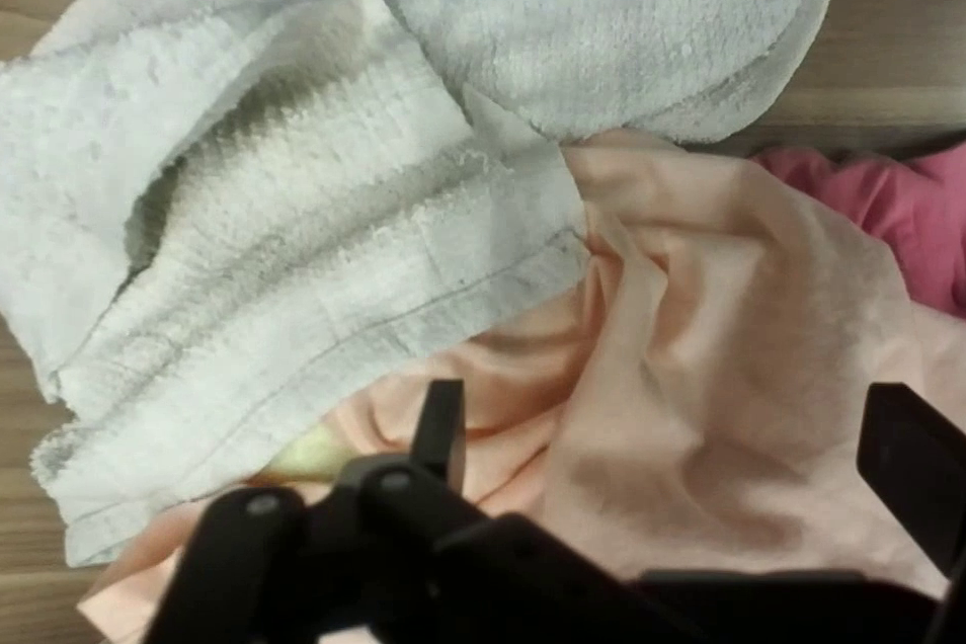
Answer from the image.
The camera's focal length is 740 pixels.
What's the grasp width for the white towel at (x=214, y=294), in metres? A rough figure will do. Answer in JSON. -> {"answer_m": 0.10}
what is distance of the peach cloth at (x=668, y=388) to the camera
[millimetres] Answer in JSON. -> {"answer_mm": 203}
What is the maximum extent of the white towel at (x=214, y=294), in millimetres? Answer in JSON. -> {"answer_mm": 164}
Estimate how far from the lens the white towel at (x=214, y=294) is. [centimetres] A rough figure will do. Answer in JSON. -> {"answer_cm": 21}
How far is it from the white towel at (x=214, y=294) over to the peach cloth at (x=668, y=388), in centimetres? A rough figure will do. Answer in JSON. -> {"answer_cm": 13}
